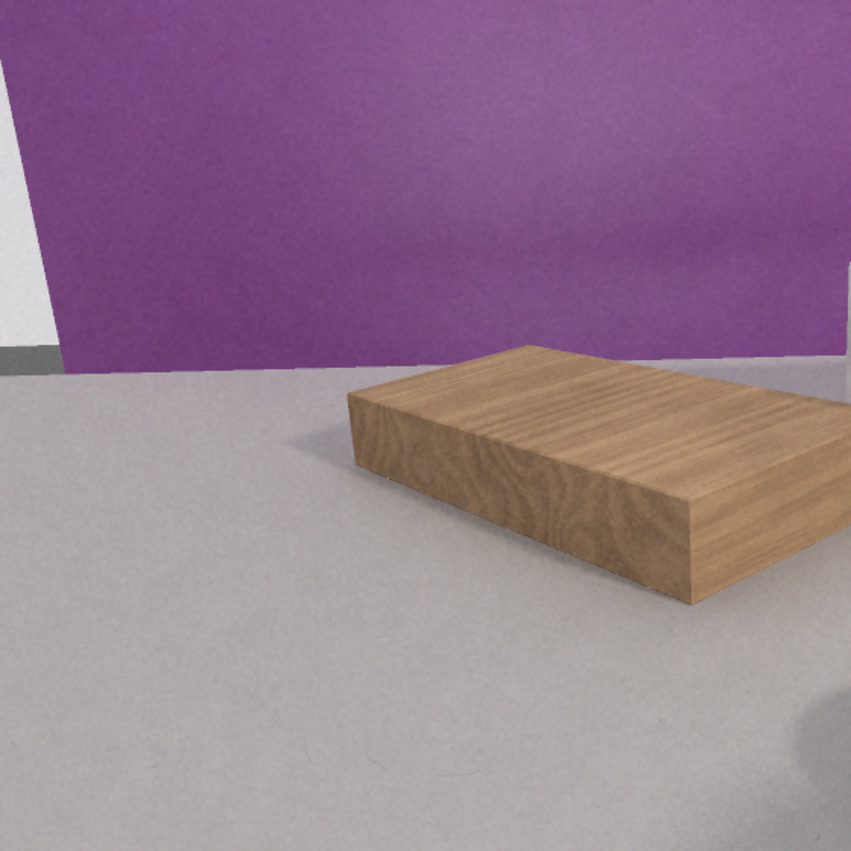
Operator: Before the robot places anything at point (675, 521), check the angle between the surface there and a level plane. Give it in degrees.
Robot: about 90 degrees
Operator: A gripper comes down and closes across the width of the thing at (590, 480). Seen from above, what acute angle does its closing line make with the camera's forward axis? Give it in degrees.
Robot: about 55 degrees
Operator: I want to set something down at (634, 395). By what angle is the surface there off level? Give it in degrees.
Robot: about 0 degrees
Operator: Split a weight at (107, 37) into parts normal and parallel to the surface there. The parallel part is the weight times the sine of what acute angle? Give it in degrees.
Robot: about 90 degrees
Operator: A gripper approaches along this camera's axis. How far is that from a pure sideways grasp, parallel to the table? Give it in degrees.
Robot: about 17 degrees
